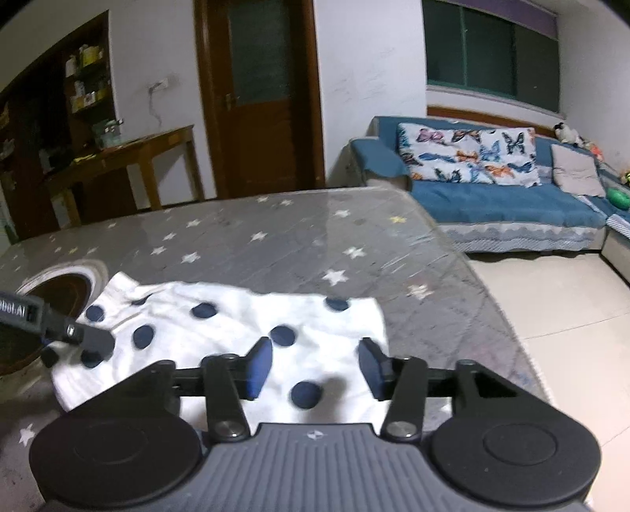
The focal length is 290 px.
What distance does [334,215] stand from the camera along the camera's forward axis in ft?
1.418

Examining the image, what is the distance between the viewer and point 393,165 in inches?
49.11

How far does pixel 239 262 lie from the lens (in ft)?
1.115

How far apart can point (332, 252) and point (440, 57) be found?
9.341 feet

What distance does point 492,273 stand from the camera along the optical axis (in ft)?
4.446

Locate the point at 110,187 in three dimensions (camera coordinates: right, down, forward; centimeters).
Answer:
(-181.4, -77.0, 205.9)

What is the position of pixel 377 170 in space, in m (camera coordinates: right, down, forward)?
(0.278, -0.456, 1.221)

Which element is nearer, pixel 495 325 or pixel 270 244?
pixel 495 325

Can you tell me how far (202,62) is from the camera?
1.574 meters

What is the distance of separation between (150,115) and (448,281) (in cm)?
239.1

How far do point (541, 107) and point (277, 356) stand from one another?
3633mm

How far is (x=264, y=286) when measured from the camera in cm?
29.6

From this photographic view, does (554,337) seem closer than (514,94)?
Yes

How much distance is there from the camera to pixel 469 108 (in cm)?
201.1

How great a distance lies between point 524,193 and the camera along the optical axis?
1479mm

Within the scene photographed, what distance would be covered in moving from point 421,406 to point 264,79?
241.3 centimetres

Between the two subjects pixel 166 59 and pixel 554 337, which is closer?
pixel 554 337
